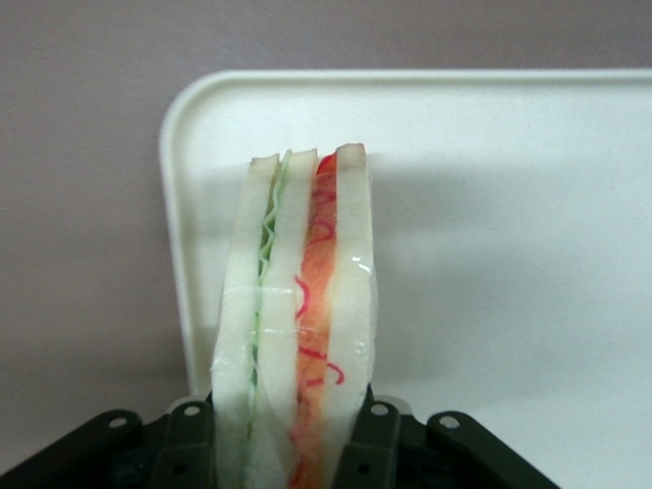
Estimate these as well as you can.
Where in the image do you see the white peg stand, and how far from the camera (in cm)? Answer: I can't answer that: there isn't a white peg stand in the photo.
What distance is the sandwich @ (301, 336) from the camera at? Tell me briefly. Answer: 11.3 centimeters or so.
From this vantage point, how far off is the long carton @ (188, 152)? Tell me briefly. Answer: I can't tell, because I don't see any long carton.
